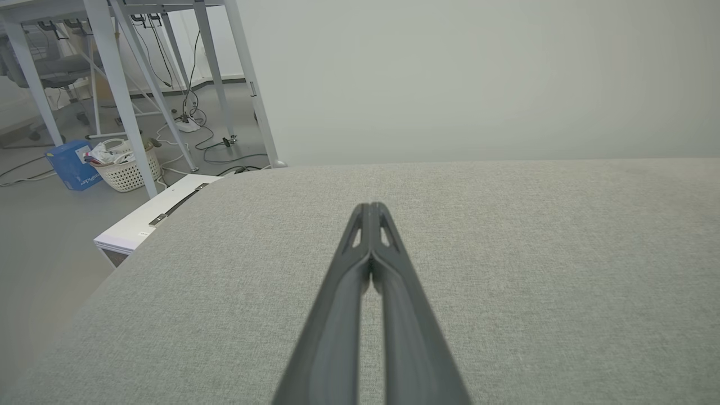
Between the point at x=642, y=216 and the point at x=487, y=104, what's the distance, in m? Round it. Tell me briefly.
approx 0.37 m
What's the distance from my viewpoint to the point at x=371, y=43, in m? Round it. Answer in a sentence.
It's about 0.57 m away.
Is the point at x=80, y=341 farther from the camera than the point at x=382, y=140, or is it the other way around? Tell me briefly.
Probably the point at x=382, y=140.
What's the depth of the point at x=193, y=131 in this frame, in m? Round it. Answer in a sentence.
The point at x=193, y=131 sits about 1.77 m away.
